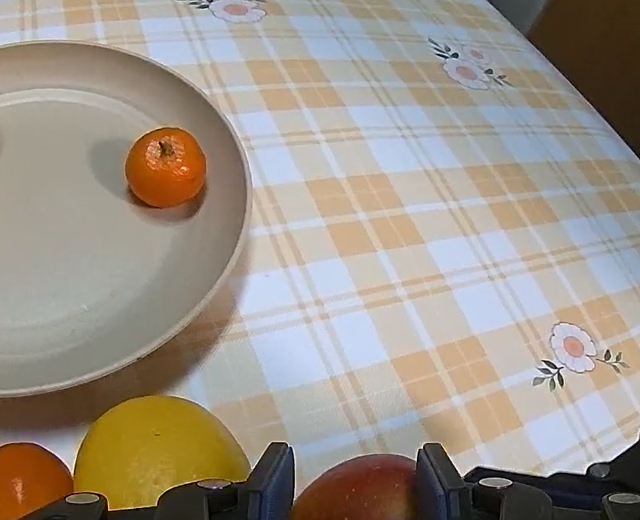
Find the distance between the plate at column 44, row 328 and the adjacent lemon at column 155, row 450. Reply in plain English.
Estimated: 92 millimeters.
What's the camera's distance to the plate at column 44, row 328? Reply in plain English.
214 millimeters or so.
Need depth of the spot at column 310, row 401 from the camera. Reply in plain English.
The spot at column 310, row 401 sits about 232 millimeters away.
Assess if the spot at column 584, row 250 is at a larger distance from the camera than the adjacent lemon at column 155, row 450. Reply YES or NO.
YES.
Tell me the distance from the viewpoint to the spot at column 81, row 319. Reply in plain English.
Looks like 221 millimeters.
